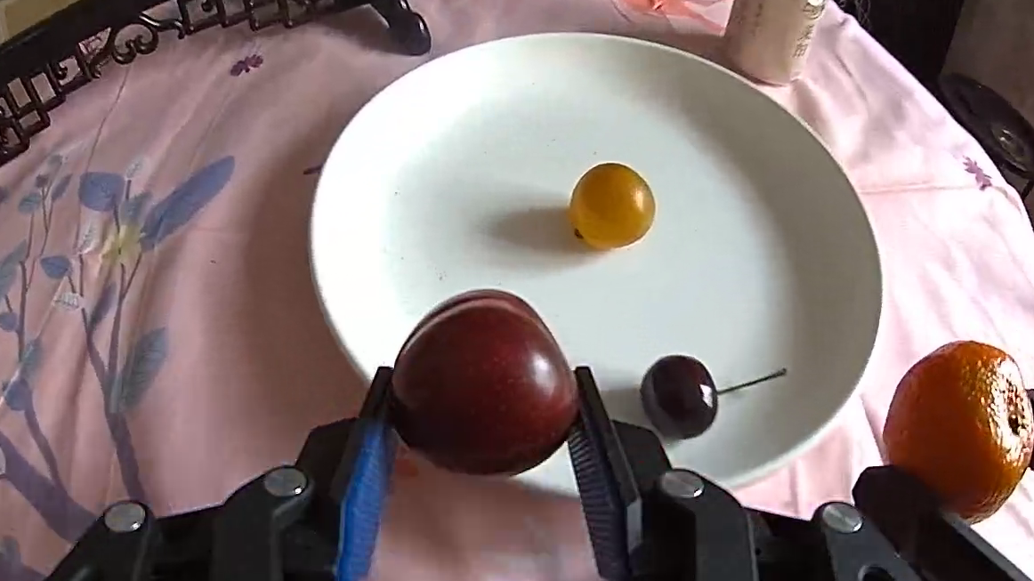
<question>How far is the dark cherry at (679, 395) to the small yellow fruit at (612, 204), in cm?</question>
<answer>About 8.4 cm.</answer>
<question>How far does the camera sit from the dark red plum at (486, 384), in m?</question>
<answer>Approximately 0.095 m.</answer>
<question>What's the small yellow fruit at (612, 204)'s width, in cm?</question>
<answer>Approximately 3.7 cm.</answer>
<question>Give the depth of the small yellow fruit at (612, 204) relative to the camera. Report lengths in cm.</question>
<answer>Approximately 22.1 cm.</answer>
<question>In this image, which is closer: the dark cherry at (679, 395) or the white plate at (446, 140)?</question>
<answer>The dark cherry is closer.</answer>
